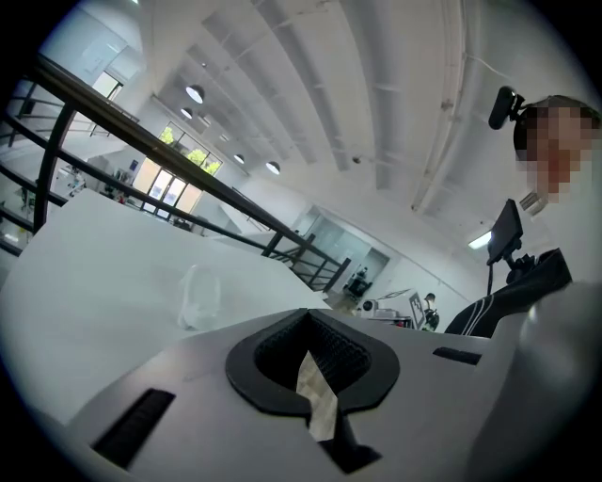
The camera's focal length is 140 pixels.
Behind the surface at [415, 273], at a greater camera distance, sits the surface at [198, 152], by 2.00 metres.
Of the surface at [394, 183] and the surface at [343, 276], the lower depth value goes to the surface at [394, 183].
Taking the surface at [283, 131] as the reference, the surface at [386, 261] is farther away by 1.11 metres.
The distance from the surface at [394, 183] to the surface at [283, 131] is 4.06 metres.
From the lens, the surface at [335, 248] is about 6.16 metres away.
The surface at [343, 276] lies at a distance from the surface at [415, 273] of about 3.00 metres.
